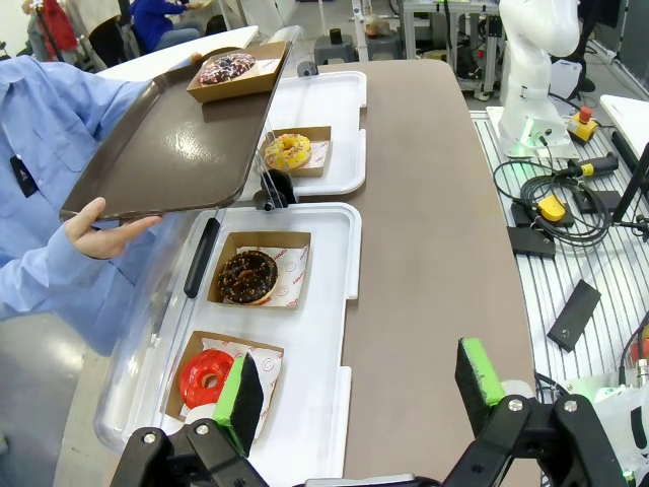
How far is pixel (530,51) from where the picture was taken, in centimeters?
69.2 cm or so.
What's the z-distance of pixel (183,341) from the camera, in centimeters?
Close to 51.9 cm.
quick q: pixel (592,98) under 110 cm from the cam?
no
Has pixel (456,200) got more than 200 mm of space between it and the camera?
yes
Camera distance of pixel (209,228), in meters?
Maybe 0.378 m.
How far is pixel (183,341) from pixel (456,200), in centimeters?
About 50.8 cm apart.
